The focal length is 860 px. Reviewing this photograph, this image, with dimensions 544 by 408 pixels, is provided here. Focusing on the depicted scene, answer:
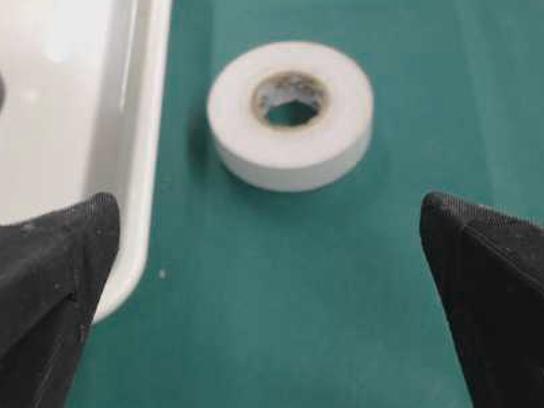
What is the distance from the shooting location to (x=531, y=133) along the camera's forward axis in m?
0.399

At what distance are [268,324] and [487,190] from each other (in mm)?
115

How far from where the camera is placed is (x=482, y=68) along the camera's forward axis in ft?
1.388

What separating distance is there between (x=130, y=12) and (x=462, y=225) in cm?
35.2

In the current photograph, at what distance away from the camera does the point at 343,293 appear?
0.359 meters

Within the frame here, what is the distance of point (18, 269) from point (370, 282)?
0.848ft

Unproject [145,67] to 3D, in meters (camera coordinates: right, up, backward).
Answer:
(-0.057, 0.061, -0.383)

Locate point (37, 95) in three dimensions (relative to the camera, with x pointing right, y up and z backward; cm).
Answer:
(-11.8, 5.4, -42.9)

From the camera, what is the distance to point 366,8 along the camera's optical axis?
17.76 inches

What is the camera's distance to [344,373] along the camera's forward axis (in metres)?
0.340

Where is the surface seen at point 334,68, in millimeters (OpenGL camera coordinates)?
(29, 63, -402)

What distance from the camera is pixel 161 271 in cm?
37.0

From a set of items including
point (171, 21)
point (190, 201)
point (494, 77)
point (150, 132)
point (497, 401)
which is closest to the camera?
point (497, 401)

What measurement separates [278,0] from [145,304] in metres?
0.188

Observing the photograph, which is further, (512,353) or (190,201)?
(190,201)

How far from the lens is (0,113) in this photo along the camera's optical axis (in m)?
0.423

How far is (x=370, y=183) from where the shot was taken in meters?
0.389

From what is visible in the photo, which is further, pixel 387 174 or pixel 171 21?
pixel 171 21

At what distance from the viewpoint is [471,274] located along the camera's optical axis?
13.8cm

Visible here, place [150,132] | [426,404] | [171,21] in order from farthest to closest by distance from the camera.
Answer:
[171,21]
[150,132]
[426,404]

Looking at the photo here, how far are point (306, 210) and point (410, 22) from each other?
127 millimetres

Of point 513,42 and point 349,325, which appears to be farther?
point 513,42

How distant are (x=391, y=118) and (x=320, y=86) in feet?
0.127
